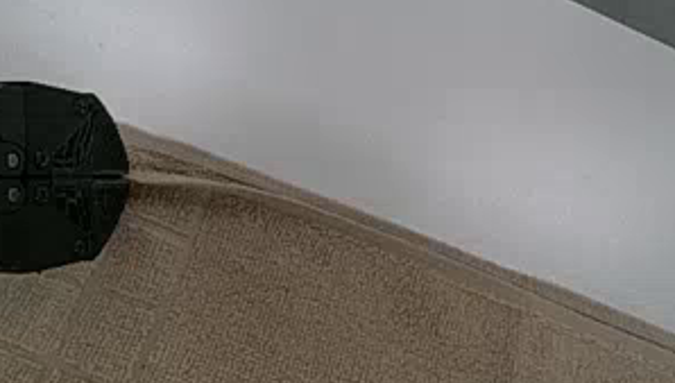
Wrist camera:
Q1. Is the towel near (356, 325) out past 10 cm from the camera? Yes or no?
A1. Yes.

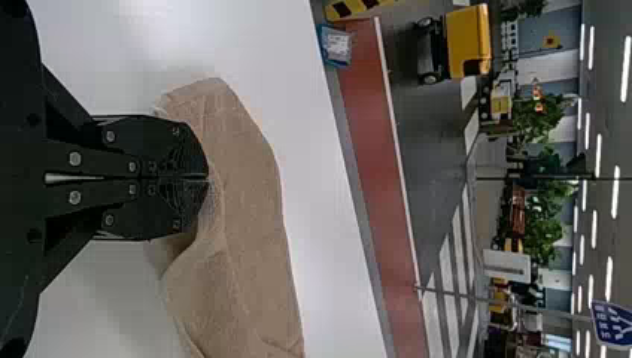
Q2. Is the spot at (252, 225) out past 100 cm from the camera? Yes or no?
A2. No.

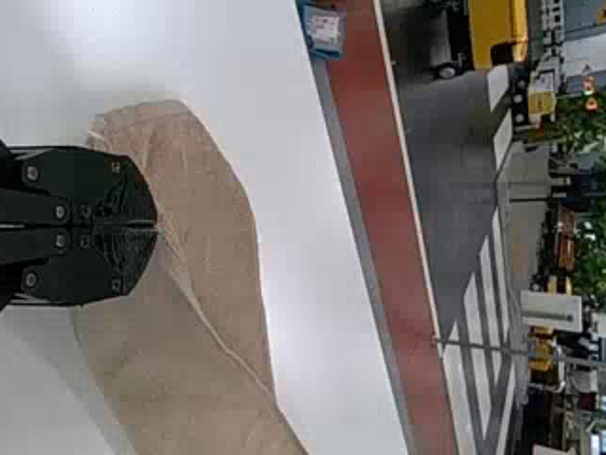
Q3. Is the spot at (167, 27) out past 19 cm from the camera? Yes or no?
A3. Yes.

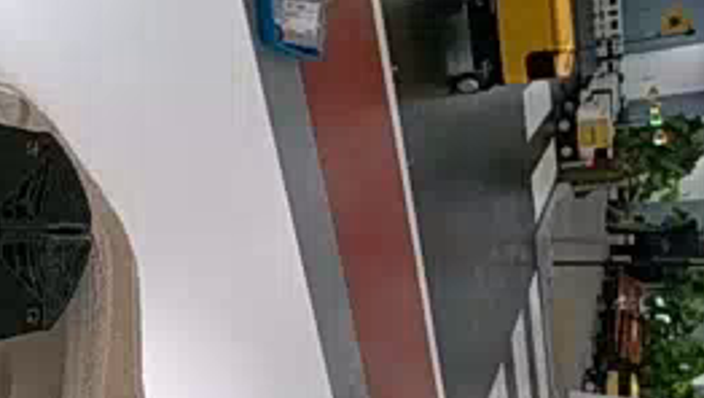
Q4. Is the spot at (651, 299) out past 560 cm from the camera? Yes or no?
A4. Yes.

